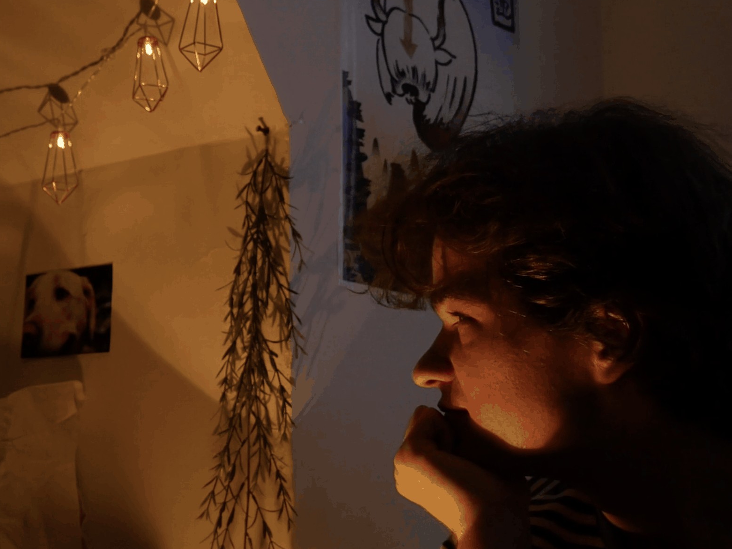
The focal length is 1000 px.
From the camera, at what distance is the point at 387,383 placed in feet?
6.44

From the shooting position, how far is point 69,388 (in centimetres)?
199

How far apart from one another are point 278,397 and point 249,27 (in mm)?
644

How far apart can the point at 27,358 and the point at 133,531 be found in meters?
0.49

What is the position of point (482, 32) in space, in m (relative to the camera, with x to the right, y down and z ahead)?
(0.27, -0.57, 2.42)

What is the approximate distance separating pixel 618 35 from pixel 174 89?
144 cm

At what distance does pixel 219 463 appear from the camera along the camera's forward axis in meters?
1.79

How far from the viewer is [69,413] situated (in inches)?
77.8

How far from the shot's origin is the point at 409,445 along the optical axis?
3.99 feet

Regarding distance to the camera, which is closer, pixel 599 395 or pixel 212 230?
pixel 599 395

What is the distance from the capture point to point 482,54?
7.91ft

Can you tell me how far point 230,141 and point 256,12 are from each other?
0.80ft

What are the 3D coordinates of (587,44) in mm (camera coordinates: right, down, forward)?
(579, -613, 2803)

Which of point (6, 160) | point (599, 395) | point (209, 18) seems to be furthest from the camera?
point (6, 160)

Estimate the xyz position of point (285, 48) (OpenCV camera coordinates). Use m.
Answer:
(-0.15, -0.41, 1.81)

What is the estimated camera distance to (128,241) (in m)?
1.97

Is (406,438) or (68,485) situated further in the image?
(68,485)

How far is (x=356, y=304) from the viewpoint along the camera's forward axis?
1895 mm

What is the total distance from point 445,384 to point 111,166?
1111mm

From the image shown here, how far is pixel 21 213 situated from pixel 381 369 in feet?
2.91

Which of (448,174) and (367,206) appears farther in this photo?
(367,206)

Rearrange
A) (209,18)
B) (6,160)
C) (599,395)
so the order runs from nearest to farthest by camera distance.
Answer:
1. (599,395)
2. (209,18)
3. (6,160)

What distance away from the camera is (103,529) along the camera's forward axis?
1907 millimetres
